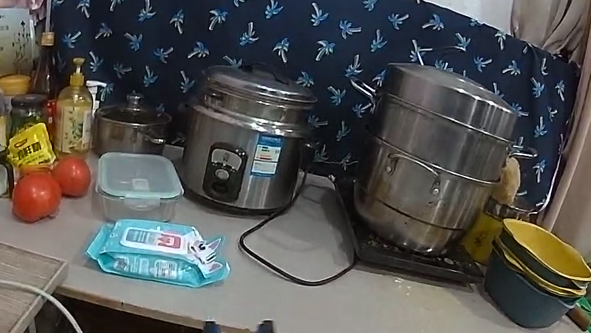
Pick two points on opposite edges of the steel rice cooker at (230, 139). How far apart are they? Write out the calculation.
True span ≈ 22.7 cm
Edge pixels: (184, 131), (301, 152)
Apparent span = √((301 - 184)² + (152 - 131)²) = 119 px
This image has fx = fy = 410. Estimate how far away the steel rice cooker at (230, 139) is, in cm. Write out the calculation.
Distance from the camera = focal length · true span / apparent span = 410 · 22.7 / 119 = 78.2 cm
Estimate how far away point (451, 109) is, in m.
0.59
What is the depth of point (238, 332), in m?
0.52
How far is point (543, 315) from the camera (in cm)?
61.2
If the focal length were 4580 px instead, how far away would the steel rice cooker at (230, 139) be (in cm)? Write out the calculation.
Distance from the camera = focal length · true span / apparent span = 4580 · 22.7 / 119 = 873.7 cm
